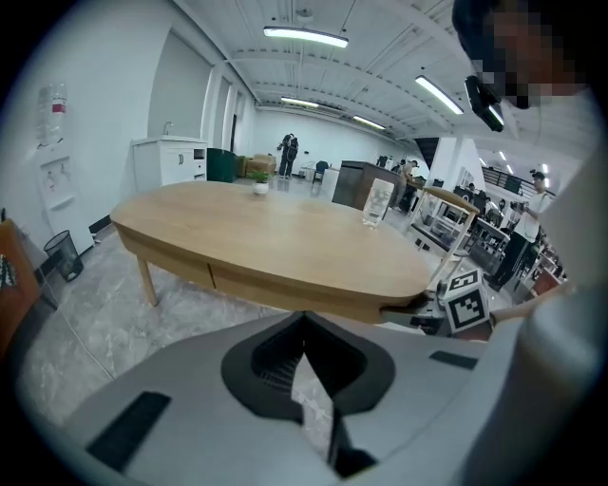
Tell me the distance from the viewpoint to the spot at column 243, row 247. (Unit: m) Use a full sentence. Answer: The range from the camera to the spot at column 243, row 247 is 0.221 metres.
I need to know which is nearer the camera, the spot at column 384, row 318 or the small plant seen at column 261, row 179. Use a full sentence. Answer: Of the two, the spot at column 384, row 318 and the small plant seen at column 261, row 179, the one nearest the camera is the spot at column 384, row 318.
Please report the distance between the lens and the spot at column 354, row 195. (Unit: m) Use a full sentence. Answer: The distance between the camera and the spot at column 354, row 195 comes out to 1.472 metres.
